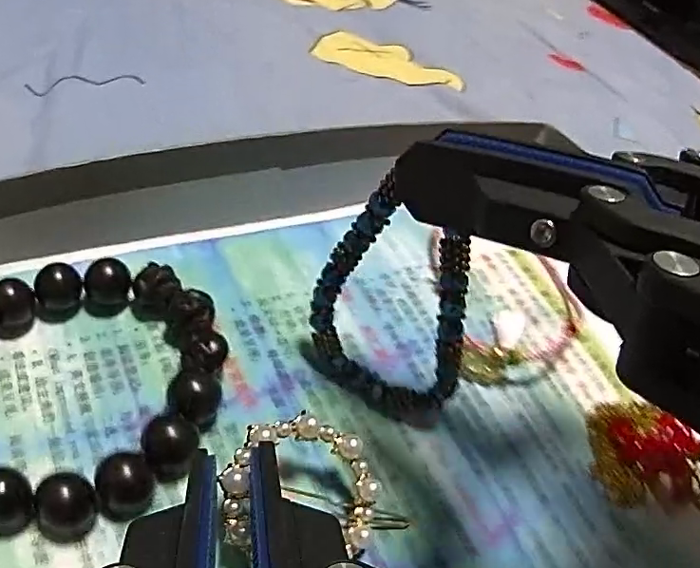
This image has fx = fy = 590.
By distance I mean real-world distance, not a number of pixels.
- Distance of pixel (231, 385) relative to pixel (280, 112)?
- A string stretched from pixel (280, 112) to pixel (231, 385) would measure 15.6 centimeters.
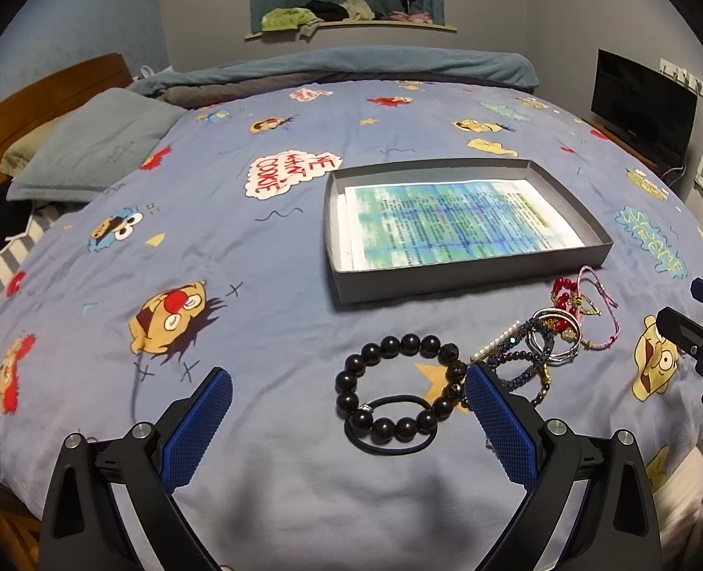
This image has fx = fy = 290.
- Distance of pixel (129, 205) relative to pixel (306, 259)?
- A string stretched from pixel (306, 259) to pixel (129, 205) would measure 39.5 centimeters.
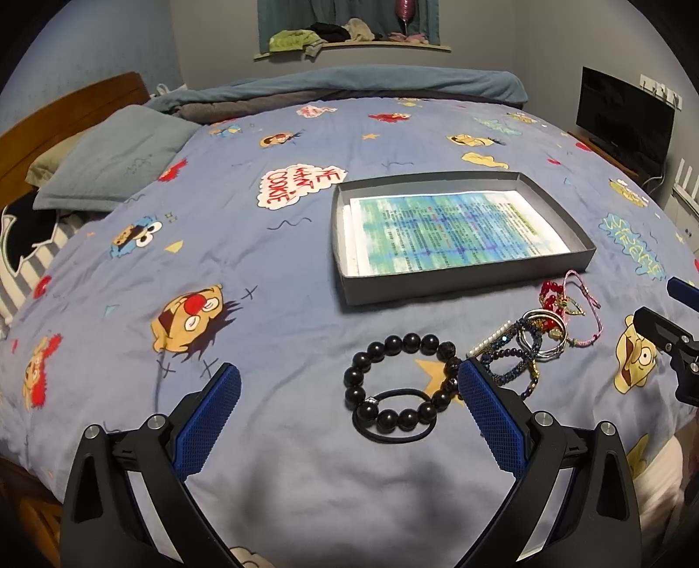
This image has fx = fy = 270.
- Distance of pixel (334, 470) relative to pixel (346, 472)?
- A string stretched from pixel (346, 472) to pixel (334, 470) would measure 0.8 centimeters.
